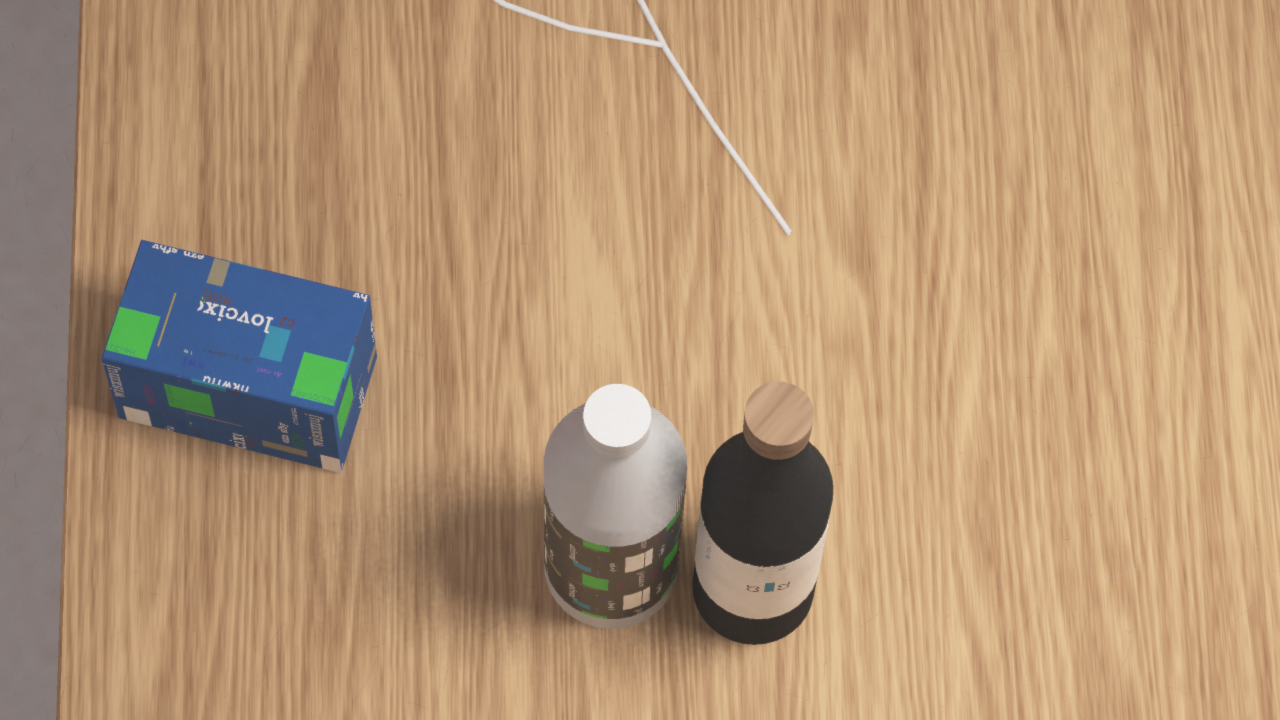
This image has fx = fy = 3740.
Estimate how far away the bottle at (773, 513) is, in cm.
171.1
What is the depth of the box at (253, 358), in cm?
187.7
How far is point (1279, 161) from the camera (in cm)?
193.1
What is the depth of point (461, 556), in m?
1.84
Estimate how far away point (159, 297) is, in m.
1.80
